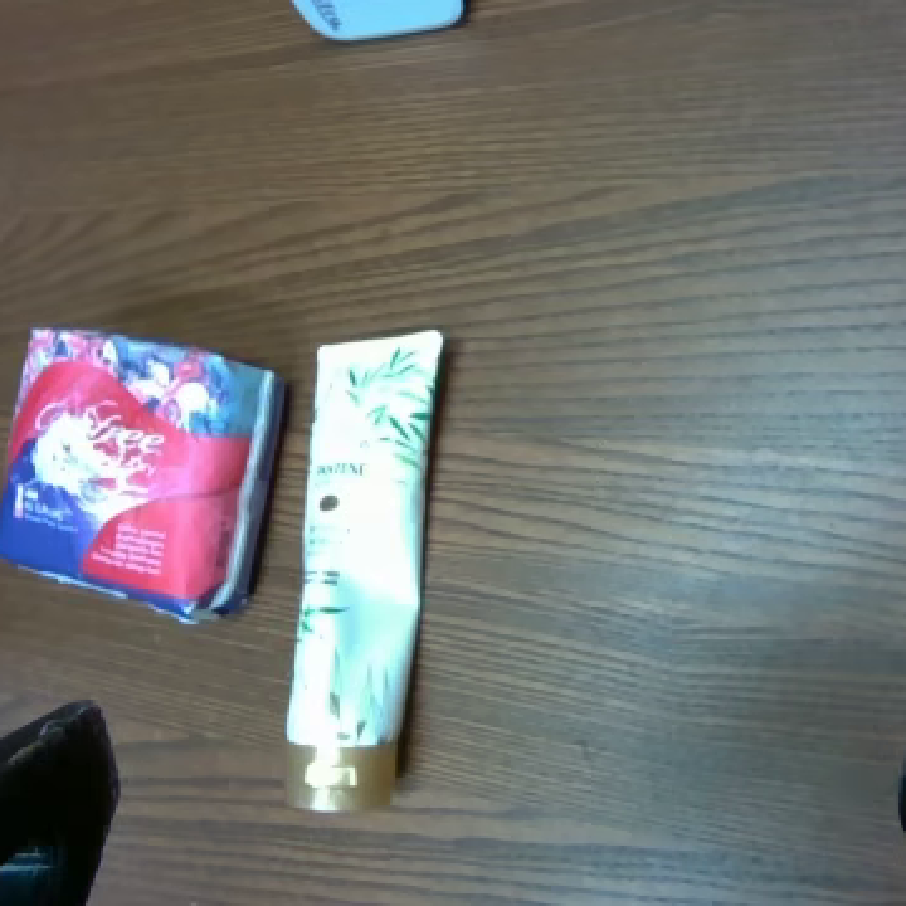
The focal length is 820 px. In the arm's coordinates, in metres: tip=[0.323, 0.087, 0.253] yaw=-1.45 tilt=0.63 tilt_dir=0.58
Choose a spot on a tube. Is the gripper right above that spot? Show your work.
Tube: pixel (378, 373)
Where the gripper would land: (701, 608)
Error right in the image ≈ -0.143 m
Error up in the image ≈ 0.106 m
Image right, in the arm's axes = (cos(yaw), sin(yaw)) = (cos(-1.45), sin(-1.45)) = (0.121, -0.993)
Image up, in the arm's axes = (-sin(yaw), cos(yaw)) = (0.993, 0.121)
Move = error right × image right + error up × image up = -0.143 × (0.121, -0.993) + 0.106 × (0.993, 0.121) = (0.088, 0.155) m
Goal = tip + move = (0.323, 0.087) + (0.088, 0.155) = (0.411, 0.242) m
Distance to move = √(0.088² + 0.155²) = 0.178 m
Lined up (within 0.02 m)? 0.178 ≥ 0.02, so no
